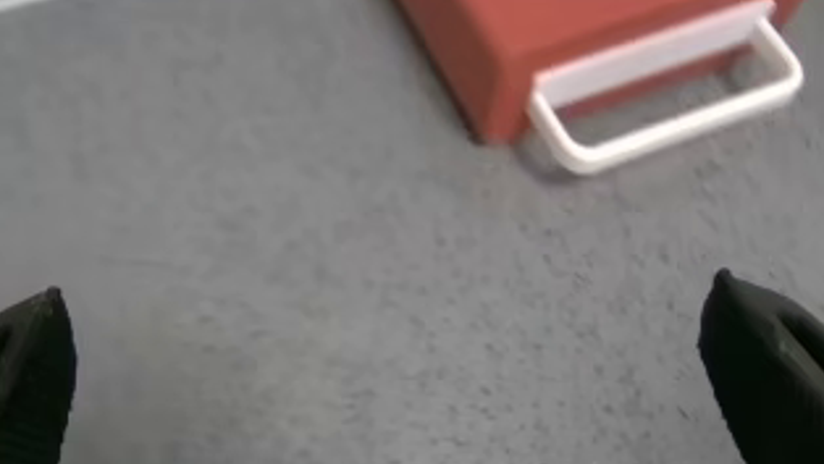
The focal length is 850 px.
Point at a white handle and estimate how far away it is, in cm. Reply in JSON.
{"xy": [736, 24], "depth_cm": 47.0}
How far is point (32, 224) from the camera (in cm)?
48.5
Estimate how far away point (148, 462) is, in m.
0.426
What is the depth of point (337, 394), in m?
0.439
